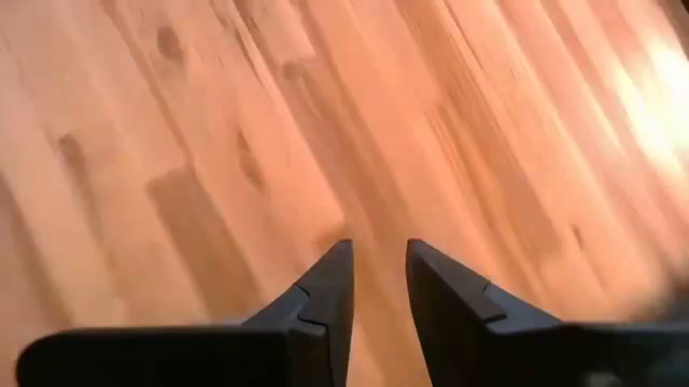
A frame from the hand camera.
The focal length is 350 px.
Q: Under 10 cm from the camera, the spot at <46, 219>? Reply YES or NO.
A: NO
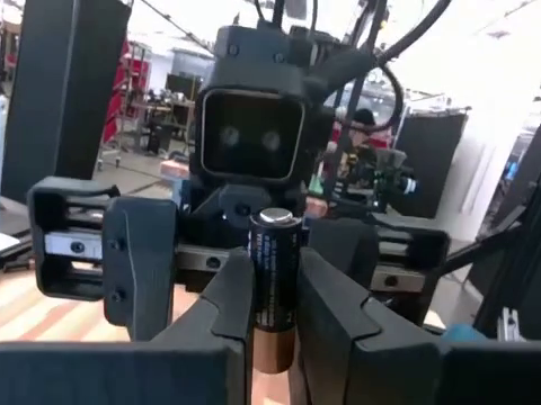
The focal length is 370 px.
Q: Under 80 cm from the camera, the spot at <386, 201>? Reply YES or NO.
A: NO
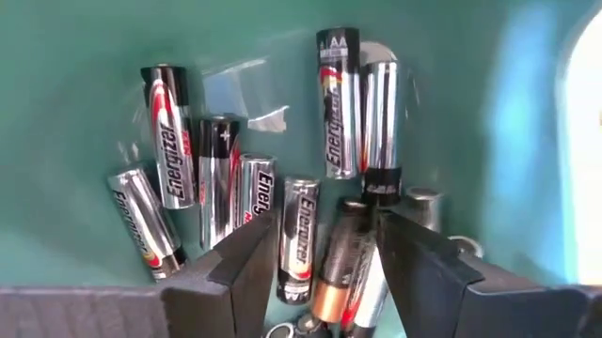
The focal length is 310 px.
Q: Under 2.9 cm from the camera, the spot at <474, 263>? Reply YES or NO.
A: NO
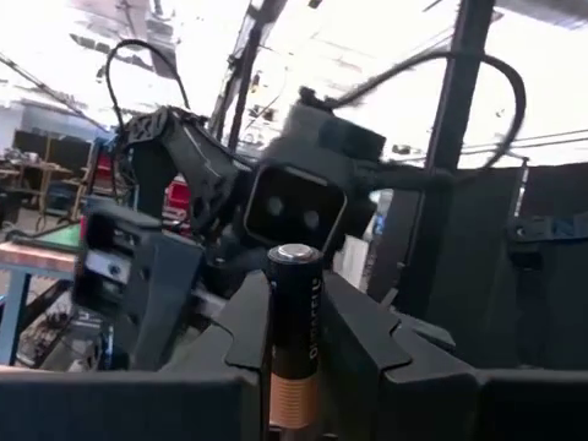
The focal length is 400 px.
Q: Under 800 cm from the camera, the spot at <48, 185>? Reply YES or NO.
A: YES
